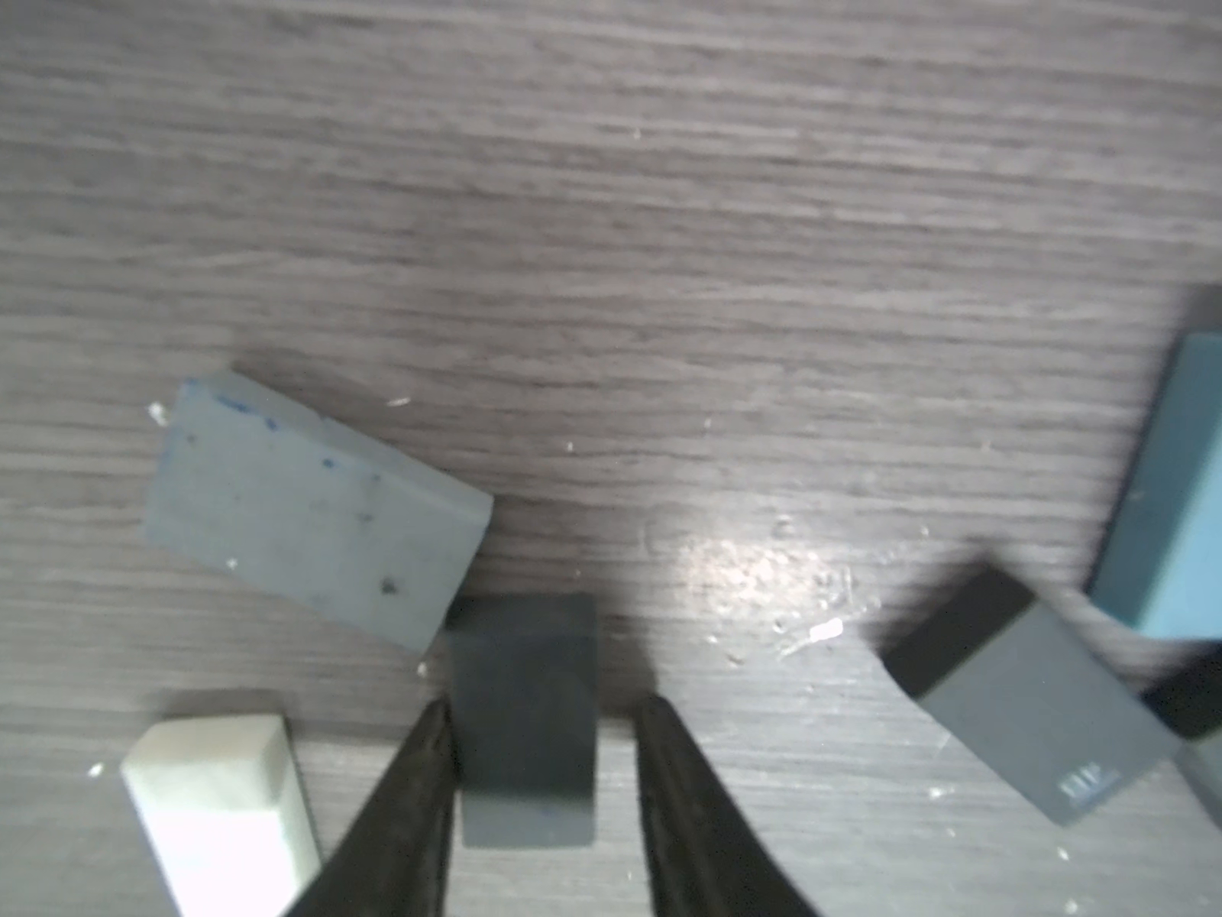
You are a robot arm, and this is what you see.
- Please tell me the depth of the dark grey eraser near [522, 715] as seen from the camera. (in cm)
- 7.9 cm.
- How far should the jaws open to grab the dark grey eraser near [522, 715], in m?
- 0.023 m.
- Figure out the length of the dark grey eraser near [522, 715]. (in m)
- 0.041 m.
